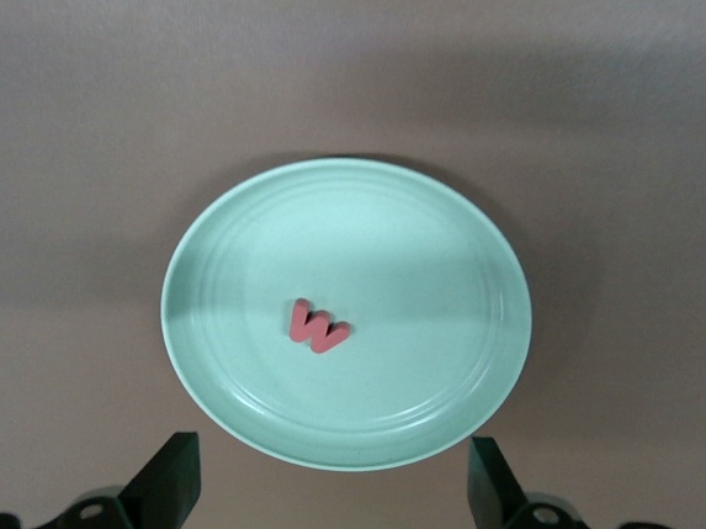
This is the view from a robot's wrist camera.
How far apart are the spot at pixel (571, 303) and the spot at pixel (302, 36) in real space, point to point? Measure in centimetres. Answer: 20.4 centimetres
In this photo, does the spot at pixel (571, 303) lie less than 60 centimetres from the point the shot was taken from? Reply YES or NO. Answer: YES
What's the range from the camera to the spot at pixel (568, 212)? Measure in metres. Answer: 0.251 metres
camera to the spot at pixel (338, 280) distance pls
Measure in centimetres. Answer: 26.8 centimetres
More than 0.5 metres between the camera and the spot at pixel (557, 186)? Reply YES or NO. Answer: NO
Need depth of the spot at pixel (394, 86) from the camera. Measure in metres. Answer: 0.229 metres
